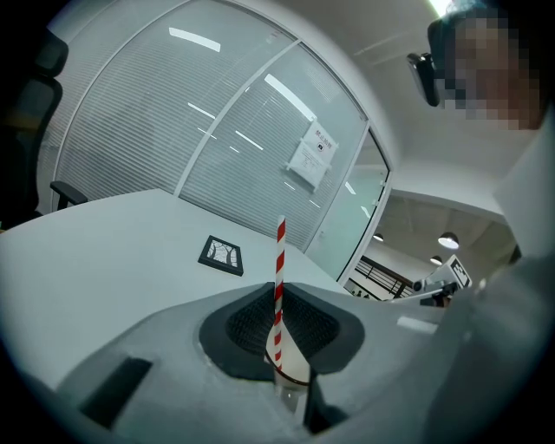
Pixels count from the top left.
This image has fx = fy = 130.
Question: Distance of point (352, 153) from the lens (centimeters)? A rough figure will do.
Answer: 112 cm.

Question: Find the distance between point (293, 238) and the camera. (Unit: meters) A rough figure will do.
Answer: 1.10 m.

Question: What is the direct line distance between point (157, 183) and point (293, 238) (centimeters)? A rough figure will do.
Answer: 104 cm.

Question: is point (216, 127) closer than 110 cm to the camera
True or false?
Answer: True.

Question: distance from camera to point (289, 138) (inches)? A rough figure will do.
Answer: 33 in.

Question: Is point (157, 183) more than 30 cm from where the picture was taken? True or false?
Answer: True.

